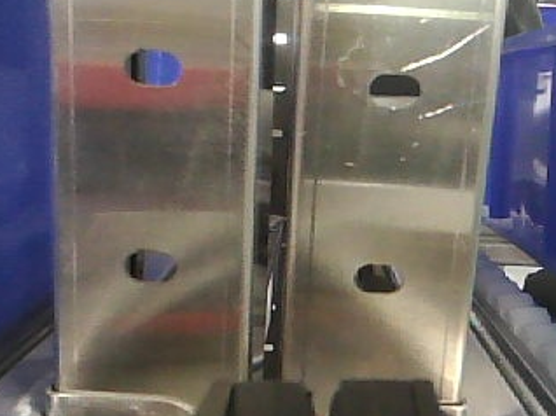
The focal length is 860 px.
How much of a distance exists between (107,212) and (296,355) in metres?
0.064

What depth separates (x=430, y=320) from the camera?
9.22 inches

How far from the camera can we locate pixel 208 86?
0.661ft

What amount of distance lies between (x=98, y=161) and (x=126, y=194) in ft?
0.035

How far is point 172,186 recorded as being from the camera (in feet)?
0.693

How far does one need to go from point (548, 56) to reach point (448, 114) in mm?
395

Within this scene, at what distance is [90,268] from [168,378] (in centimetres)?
3.6

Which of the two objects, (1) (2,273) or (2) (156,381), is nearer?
(2) (156,381)

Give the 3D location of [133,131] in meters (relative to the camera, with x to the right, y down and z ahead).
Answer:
(-0.035, -0.018, 0.209)

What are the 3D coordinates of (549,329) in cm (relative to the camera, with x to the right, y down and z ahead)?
(13.1, 5.9, 41.3)

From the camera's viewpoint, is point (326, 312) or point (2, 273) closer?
point (326, 312)

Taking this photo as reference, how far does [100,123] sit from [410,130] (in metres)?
0.076

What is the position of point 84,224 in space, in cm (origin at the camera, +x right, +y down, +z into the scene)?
(-5.0, 0.4, 22.4)

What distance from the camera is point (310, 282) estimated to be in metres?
0.228

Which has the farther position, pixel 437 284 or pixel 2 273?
pixel 2 273

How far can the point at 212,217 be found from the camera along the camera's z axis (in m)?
0.212

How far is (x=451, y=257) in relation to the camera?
225 millimetres

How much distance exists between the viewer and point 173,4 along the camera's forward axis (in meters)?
0.197

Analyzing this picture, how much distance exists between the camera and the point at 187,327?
0.225 meters

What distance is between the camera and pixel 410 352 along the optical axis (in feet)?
0.769

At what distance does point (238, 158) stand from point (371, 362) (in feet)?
0.228
